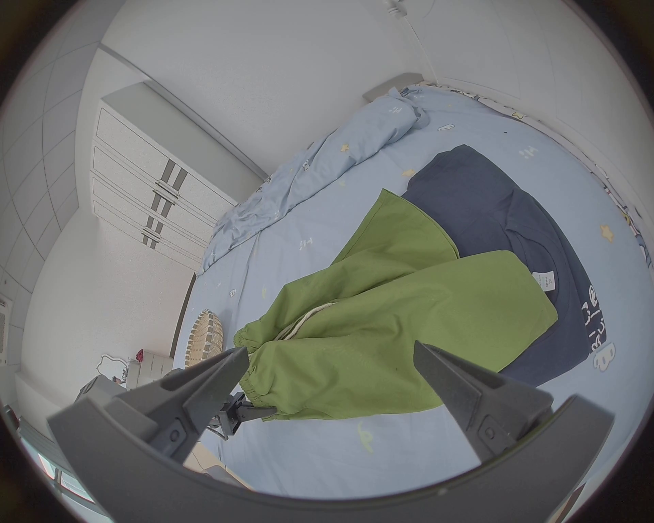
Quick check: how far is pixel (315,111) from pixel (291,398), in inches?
Approx. 66.8 in
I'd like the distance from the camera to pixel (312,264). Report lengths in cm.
Approx. 44.9 cm
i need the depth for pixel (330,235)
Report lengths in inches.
Approx. 18.1 in
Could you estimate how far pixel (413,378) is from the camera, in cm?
Approx. 19.2 cm
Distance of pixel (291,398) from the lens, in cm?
Approx. 25.5 cm
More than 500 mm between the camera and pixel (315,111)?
Yes
